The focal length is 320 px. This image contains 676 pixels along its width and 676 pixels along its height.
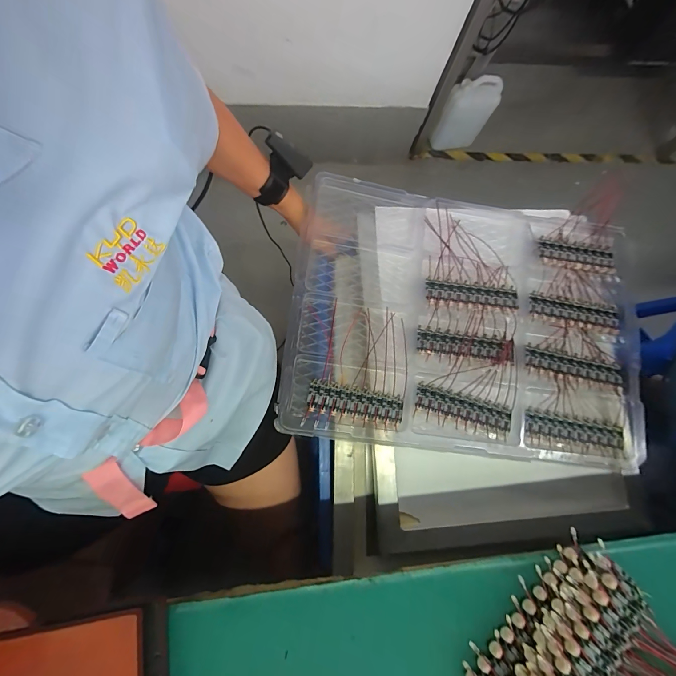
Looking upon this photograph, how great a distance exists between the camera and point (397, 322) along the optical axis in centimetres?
50.7

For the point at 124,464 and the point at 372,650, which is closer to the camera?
the point at 372,650

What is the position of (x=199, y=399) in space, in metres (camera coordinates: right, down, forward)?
(-0.154, 0.069, 0.347)

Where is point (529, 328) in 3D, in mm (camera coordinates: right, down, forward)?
(310, -13, 530)

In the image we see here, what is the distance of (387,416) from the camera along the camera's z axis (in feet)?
1.530

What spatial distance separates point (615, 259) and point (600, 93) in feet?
4.307

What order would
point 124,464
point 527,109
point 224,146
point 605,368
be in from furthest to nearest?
1. point 527,109
2. point 605,368
3. point 224,146
4. point 124,464

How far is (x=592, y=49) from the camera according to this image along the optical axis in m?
1.312

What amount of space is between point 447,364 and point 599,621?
30.6 centimetres

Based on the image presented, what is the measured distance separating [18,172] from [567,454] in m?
0.644

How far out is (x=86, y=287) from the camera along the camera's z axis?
0.176 m

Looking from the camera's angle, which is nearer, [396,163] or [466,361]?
[466,361]

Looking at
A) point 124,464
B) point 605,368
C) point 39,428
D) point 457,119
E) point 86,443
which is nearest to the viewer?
point 39,428

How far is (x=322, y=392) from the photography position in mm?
456

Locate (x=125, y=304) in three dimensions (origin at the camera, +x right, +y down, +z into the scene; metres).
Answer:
(-0.130, -0.020, 0.191)

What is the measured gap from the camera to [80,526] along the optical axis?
0.436 metres

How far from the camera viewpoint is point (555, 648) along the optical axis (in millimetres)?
267

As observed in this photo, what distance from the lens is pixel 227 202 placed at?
0.902 metres

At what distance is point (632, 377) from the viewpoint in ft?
1.688

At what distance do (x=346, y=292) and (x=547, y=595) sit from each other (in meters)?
0.413

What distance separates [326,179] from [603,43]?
1.542 meters

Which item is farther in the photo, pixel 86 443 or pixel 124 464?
pixel 124 464

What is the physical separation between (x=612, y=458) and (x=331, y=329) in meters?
0.464
